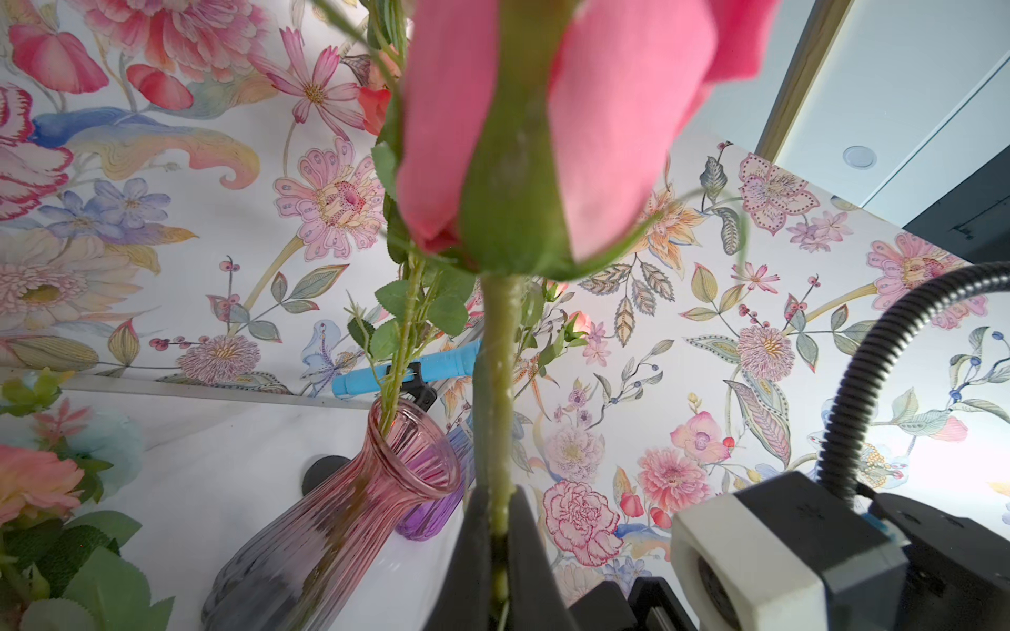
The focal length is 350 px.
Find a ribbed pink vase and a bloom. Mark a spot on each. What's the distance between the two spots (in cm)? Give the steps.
Ribbed pink vase: pixel (285, 586), depth ~ 27.2 cm
Bloom: pixel (580, 520), depth ~ 70.6 cm
Offset in the image plane ~ 38.0 cm
Depth offset = 70.6 - 27.2 = 43.4 cm
Total distance = sqrt(offset in the image plane**2 + depth offset**2) = sqrt(38.0**2 + 43.4**2) = 57.7 cm
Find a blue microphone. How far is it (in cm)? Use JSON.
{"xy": [447, 364], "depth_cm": 46.7}
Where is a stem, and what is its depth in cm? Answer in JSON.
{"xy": [296, 244], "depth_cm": 44.2}
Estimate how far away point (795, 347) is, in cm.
65.9
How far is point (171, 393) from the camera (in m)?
0.430
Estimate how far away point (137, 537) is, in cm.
29.5
